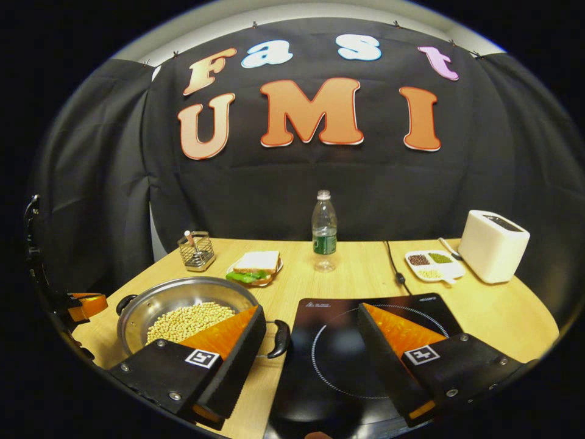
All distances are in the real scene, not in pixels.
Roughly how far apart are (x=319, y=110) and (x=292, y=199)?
38.9 cm

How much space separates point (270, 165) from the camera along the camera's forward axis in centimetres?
68.7

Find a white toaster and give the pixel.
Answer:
(493, 244)

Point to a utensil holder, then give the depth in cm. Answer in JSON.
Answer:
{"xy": [197, 250], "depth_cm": 53.4}

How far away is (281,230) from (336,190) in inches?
10.65

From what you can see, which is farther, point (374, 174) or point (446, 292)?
point (374, 174)

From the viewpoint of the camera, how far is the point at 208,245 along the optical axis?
23.42 inches

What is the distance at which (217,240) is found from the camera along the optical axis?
79.2cm

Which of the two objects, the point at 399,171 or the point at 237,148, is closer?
the point at 399,171

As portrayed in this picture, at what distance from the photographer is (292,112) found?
605 mm

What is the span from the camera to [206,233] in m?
0.583

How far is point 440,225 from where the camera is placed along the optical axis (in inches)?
24.61

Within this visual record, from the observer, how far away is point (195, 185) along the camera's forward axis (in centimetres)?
77.1

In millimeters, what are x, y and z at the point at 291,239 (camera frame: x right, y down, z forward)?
(-4, 91, 767)

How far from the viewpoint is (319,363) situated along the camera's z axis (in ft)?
0.631

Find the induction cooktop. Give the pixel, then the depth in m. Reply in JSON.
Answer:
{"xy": [337, 366], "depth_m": 0.182}

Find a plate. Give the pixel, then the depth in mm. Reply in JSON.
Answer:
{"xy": [280, 266], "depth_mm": 544}

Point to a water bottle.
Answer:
[323, 228]

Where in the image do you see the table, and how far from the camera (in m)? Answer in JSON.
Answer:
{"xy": [343, 274], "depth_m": 0.485}

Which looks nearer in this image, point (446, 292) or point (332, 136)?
point (446, 292)

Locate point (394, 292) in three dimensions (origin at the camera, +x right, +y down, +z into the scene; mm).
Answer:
(232, 190, 374)

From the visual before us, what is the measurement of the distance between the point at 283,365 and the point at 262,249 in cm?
50.5

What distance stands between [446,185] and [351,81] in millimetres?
579
